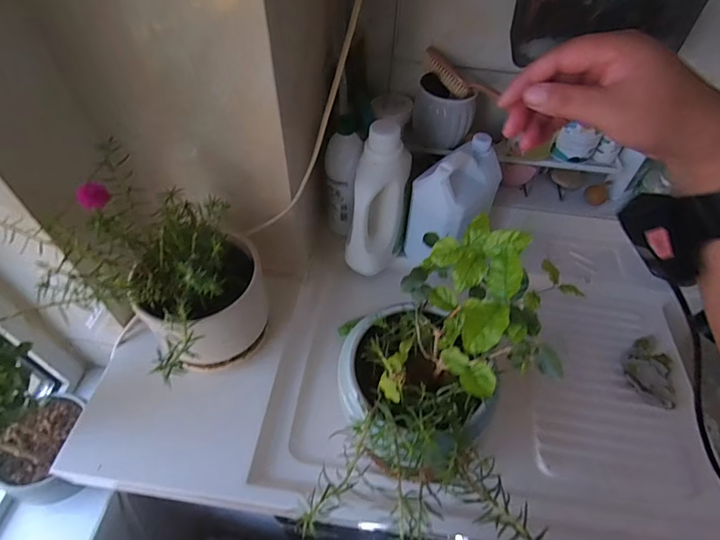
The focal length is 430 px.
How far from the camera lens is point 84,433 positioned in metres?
0.577

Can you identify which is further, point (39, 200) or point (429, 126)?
point (429, 126)

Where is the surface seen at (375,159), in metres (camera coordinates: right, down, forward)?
(0.023, -0.162, 0.632)

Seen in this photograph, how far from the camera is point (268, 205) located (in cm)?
61.5

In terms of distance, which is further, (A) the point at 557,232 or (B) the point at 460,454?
(A) the point at 557,232

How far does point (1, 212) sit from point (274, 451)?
42.0 cm

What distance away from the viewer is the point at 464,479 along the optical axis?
0.471m

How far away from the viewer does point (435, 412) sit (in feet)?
1.540

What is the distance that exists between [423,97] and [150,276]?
0.518 metres

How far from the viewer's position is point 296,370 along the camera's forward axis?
0.660 meters

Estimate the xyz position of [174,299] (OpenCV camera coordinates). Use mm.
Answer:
(-223, 35, 519)

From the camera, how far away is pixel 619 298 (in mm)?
775

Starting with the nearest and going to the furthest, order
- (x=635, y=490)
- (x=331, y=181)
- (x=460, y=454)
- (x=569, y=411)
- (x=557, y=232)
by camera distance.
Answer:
(x=460, y=454)
(x=635, y=490)
(x=569, y=411)
(x=331, y=181)
(x=557, y=232)

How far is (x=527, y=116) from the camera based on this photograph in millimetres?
337

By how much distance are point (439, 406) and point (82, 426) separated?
0.478 meters

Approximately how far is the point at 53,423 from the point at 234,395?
0.991 ft

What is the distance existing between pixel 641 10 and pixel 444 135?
12.55 inches

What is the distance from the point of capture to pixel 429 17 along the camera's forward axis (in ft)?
2.333

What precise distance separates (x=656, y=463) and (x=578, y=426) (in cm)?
10.0

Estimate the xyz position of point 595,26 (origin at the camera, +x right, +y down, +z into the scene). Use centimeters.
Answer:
(34.6, -35.7, 62.6)

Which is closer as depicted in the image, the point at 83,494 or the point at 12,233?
the point at 12,233

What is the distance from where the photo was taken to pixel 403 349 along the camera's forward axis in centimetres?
45.1

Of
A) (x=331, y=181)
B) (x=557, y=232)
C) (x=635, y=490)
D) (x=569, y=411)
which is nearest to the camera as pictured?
(x=635, y=490)
